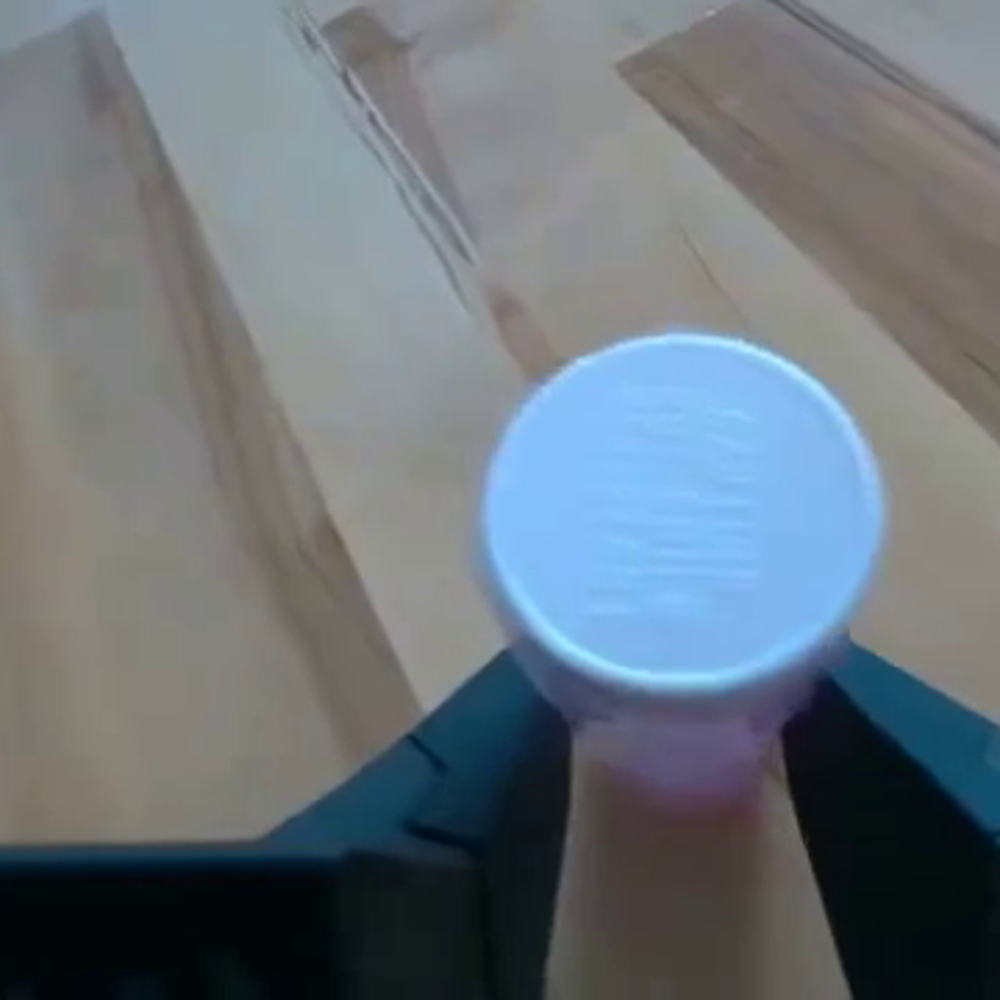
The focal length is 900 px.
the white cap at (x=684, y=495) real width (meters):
0.028
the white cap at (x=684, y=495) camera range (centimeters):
6.3
